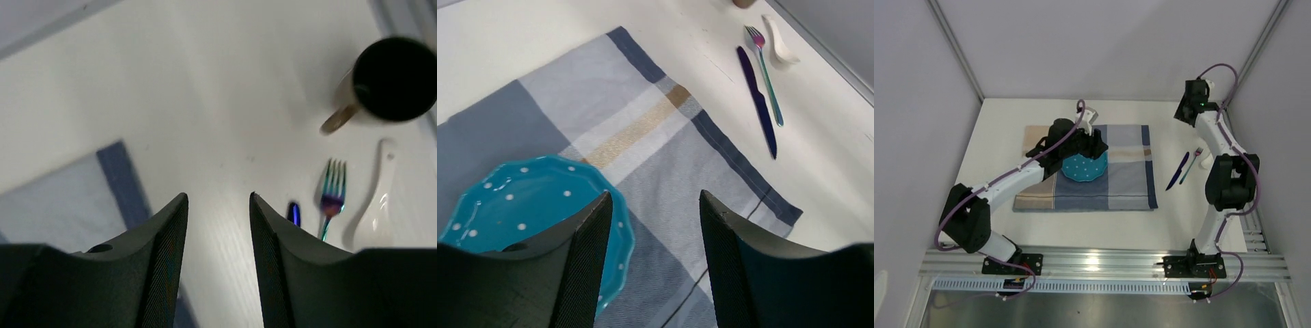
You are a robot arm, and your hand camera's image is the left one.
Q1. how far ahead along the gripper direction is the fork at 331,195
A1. around 7.2 cm

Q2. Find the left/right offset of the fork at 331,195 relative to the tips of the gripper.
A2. 11.8 cm to the right

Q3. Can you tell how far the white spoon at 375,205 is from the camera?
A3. around 27.9 cm

